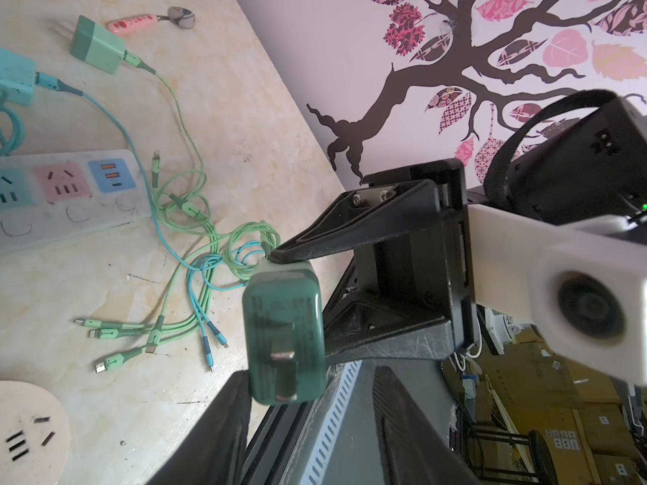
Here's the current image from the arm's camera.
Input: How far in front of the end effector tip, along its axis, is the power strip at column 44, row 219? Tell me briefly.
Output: 15.4cm.
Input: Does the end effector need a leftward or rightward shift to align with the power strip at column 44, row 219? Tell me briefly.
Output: That's left.
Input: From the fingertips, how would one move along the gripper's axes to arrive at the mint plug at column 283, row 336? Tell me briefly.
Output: That's 0.9cm left, 1.8cm up and 0.4cm forward.
